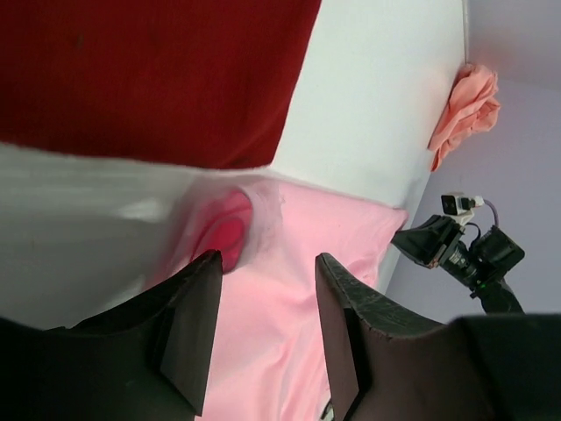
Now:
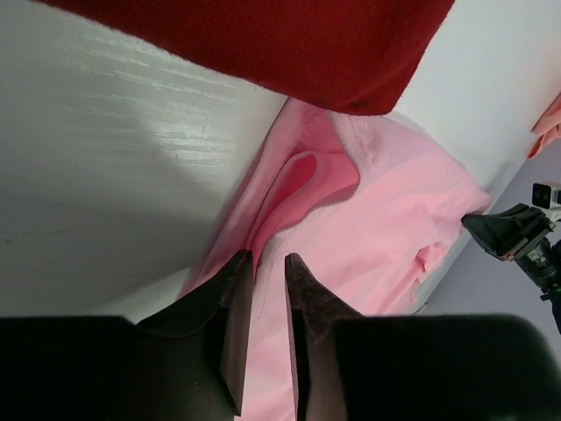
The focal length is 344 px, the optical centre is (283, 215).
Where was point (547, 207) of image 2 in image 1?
[455, 214]
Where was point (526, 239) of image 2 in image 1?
[444, 245]
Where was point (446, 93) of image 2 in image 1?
[337, 131]
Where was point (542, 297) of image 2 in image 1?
[471, 296]
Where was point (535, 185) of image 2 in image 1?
[442, 197]
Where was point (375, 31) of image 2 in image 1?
[232, 100]
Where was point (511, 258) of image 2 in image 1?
[436, 264]
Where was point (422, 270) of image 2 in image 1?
hidden
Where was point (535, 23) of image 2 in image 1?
[400, 64]
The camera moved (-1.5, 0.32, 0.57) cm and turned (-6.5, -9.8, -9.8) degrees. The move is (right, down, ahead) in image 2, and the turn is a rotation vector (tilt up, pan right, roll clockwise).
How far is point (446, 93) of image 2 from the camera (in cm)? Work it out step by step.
Same point in image 1: (337, 131)
Lens distortion: small
Corrected for the turn = (337, 131) rotated by (6.5, 9.8, 9.8) degrees = (421, 100)
Shift in x = 421 − 446 = -25 px
Pixels from centre = 421 − 283 = 138 px
Depth = (focal length × move right − pixels from centre × move ahead) ÷ shift = (344 × (-1.5) − 138 × 0.57) ÷ (-25) = (-516 − 78.66) ÷ (-25) = -594.66 ÷ (-25) = 23.8 cm
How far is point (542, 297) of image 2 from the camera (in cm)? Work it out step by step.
Same point in image 1: (471, 296)
Lens distortion: small
Corrected for the turn = (471, 296) rotated by (6.5, 9.8, 9.8) degrees = (534, 301)
Shift in x = 534 − 542 = -8 px, too small to triangulate
Depth by eye ≈ 58.1 cm
